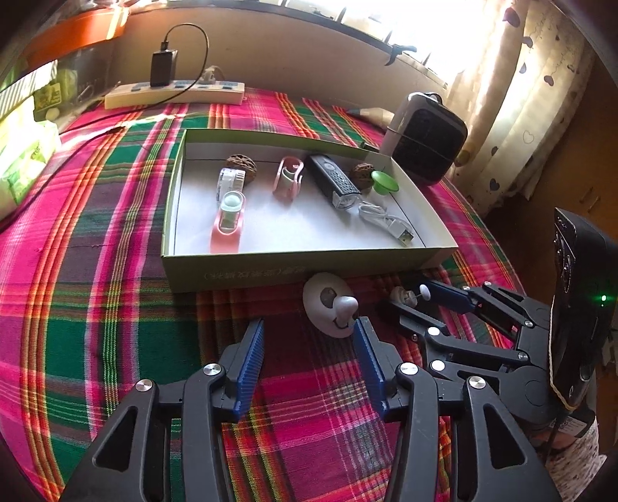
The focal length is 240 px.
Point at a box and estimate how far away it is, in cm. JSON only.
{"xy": [288, 243], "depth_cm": 17.5}
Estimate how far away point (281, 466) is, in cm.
8.9
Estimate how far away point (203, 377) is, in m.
0.07
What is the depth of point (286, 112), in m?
0.35
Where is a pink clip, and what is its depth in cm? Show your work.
Pixel: (290, 166)
Edges: (277, 173), (301, 181)
Size in pixels = sqrt((301 - 277)^2 + (181 - 173)^2) = 25 px
Physical size: about 2.2 cm
Depth = focal length * physical size / size in pixels = 240 * 2.2 / 25 = 21.1 cm
